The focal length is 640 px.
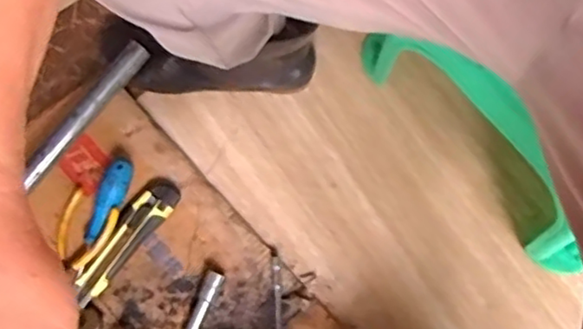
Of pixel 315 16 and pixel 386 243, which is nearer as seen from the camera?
pixel 315 16

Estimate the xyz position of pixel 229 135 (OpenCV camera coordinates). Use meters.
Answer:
(-0.073, -0.034, 0.768)

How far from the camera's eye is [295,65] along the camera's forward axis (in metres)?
0.695

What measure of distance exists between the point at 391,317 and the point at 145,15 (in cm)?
40.8

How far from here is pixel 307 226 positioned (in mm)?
728

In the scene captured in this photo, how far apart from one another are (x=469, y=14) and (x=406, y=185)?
400 millimetres

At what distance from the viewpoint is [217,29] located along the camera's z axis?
53.7cm

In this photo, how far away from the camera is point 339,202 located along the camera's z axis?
731 millimetres

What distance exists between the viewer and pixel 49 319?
19.5cm

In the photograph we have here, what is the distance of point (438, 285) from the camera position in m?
0.702

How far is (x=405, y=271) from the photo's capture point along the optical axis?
707mm

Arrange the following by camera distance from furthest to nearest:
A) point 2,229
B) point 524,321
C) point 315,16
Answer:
point 524,321 > point 315,16 > point 2,229

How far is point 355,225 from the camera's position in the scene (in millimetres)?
723

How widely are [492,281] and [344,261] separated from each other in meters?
0.165

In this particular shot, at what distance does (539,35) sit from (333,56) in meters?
0.442

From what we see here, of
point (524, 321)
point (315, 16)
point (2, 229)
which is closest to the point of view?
point (2, 229)

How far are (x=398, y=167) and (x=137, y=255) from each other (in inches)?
12.18

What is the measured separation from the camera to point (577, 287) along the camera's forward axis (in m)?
0.693

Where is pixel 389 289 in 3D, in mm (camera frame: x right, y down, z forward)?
(108, 137, 702)

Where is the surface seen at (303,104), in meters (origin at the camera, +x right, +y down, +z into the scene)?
(0.015, -0.071, 0.769)

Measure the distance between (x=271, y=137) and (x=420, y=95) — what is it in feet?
0.600

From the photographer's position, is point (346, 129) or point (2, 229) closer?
point (2, 229)

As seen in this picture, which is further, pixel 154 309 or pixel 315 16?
pixel 154 309
